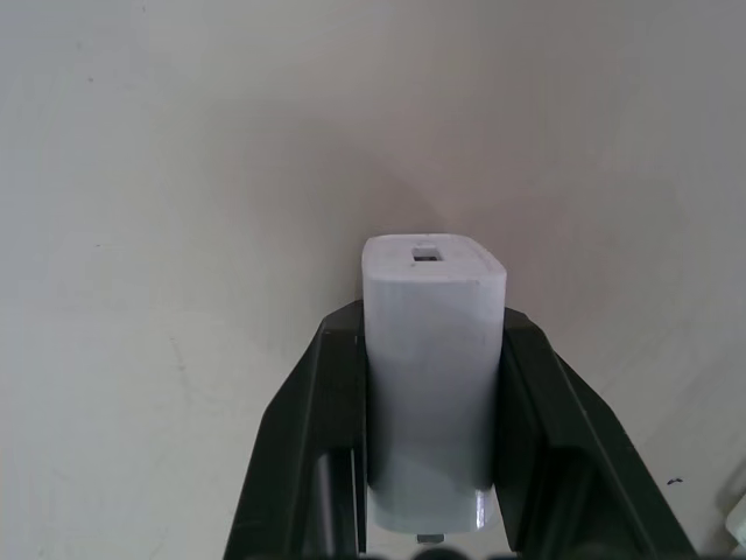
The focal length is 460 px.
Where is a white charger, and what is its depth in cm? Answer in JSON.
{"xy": [435, 351], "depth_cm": 7.0}
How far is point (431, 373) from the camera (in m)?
0.071
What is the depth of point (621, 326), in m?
0.105
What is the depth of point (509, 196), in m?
0.096
